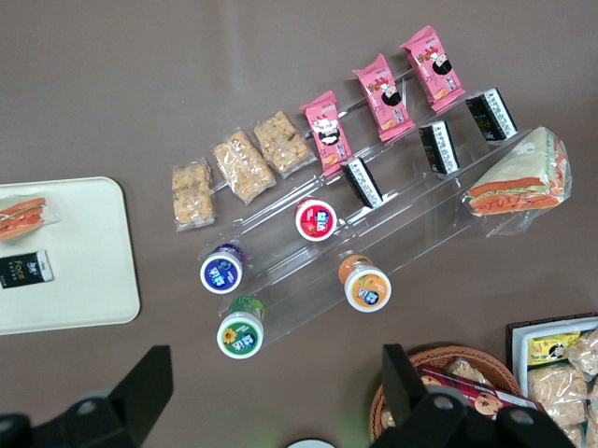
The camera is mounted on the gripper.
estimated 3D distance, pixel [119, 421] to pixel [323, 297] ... 0.596 meters
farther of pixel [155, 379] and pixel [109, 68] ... pixel [109, 68]
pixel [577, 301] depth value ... 0.703 meters
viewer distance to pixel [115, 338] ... 0.664 meters
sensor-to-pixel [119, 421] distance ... 0.091 meters
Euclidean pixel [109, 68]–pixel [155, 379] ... 0.630 meters
